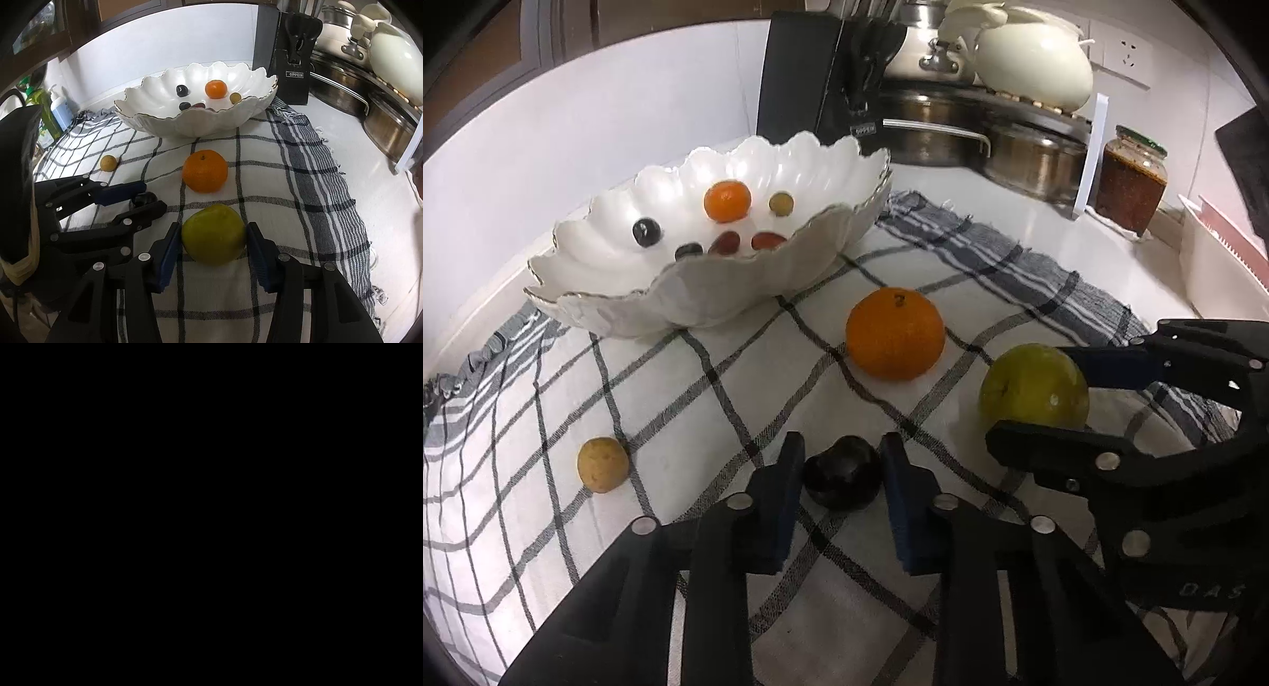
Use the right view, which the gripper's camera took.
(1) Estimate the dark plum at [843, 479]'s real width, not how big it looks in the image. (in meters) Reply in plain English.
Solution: The dark plum at [843, 479] is roughly 0.030 m across.
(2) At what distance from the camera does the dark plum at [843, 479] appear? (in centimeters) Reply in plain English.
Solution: The camera is separated from the dark plum at [843, 479] by 10.5 cm.
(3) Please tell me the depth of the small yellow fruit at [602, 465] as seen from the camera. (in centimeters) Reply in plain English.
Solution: The small yellow fruit at [602, 465] is at a depth of 11.1 cm.
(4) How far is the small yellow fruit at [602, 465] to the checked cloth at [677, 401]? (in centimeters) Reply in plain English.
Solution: The vector from the small yellow fruit at [602, 465] to the checked cloth at [677, 401] has a length of 5.4 cm.
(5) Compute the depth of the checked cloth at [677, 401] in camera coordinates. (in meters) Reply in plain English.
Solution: From the viewpoint of this photo, the checked cloth at [677, 401] is 0.153 m away.
